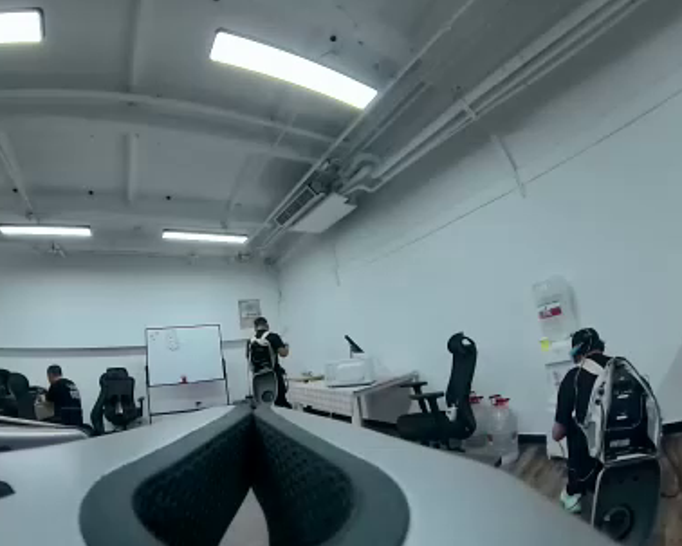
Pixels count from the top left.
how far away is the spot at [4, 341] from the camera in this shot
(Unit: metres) 1.94 metres
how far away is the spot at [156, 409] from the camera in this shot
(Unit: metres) 3.19 metres
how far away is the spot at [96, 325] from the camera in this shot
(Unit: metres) 2.98 metres
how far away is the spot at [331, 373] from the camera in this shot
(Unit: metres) 2.56 metres
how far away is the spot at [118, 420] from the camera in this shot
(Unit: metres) 2.52 metres
